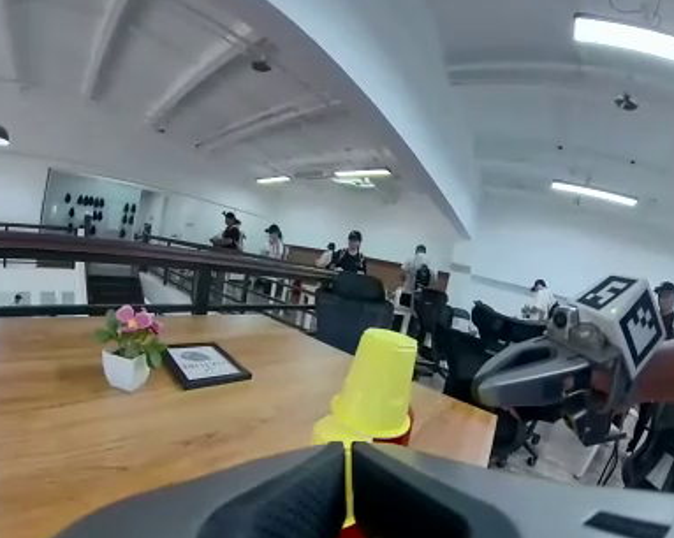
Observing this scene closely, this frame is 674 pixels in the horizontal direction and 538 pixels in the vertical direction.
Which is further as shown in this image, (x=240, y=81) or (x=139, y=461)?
(x=240, y=81)

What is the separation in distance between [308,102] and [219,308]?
3654 mm

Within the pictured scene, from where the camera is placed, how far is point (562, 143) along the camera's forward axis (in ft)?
9.120

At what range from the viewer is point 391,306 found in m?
1.642

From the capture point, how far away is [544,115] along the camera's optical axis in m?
2.502

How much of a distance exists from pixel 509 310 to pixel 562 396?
4.697 metres

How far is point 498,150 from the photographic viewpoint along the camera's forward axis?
3.580 metres

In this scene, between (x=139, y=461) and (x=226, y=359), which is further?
(x=226, y=359)

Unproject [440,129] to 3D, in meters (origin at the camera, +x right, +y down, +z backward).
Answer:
(1.061, -1.492, -2.590)

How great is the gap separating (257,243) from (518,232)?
489.9 cm

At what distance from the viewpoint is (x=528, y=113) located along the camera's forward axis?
2605 mm

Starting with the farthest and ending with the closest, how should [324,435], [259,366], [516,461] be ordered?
[516,461] > [259,366] > [324,435]

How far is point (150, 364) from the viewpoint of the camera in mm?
359

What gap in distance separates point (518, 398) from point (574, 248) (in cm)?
497.9

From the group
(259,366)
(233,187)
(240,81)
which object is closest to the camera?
(259,366)

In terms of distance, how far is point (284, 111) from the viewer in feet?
12.837

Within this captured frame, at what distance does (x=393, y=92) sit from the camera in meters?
1.805

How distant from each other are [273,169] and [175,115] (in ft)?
7.517

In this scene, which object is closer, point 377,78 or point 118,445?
point 118,445

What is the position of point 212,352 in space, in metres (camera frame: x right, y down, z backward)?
(-0.313, 0.200, -0.603)

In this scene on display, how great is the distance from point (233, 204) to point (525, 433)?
613.9 cm

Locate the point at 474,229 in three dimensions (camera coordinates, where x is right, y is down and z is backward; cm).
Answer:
(236.5, -74.3, -435.2)

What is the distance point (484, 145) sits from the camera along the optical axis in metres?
3.584
